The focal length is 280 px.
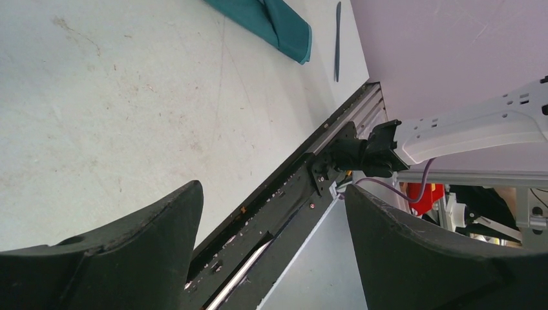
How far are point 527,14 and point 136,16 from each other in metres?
0.70

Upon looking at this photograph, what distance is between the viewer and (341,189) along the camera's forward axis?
601mm

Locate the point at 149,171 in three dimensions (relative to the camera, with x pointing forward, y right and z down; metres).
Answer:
(0.300, -0.137, 0.017)

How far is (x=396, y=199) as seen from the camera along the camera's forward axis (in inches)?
33.55

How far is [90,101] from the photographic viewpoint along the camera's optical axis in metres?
0.26

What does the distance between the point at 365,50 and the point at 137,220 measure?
77.5cm

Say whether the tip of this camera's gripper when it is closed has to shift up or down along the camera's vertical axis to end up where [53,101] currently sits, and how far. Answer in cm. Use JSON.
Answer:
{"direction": "up", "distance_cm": 6.6}

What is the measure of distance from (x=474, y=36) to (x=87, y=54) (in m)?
0.72

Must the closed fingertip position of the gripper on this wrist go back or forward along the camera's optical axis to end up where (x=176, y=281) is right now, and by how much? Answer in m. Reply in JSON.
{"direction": "back", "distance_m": 0.038}

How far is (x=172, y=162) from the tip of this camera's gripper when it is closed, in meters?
0.21

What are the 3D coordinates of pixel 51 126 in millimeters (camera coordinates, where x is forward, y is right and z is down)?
(238, -194, -26)

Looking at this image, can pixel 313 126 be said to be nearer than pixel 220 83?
No

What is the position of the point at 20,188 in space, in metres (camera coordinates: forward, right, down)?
(0.222, -0.206, 0.026)

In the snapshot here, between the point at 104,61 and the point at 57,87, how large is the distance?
0.160ft

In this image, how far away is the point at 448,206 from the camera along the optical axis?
4.315ft

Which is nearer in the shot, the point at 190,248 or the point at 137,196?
the point at 190,248

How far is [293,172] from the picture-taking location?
1.585ft

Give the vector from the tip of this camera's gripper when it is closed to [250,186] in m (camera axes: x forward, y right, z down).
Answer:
(0.262, -0.035, 0.027)

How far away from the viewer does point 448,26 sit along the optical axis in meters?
0.61

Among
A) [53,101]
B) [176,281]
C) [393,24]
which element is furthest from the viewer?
[393,24]

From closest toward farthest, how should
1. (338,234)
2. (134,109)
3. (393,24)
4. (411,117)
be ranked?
(134,109), (338,234), (393,24), (411,117)

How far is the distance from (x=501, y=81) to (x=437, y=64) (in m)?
0.14

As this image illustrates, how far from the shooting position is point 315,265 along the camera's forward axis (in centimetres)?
52.7

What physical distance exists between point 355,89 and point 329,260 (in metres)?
0.40

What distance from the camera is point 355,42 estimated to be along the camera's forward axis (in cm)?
66.8

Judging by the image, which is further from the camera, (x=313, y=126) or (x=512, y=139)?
(x=313, y=126)

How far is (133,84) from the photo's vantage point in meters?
0.29
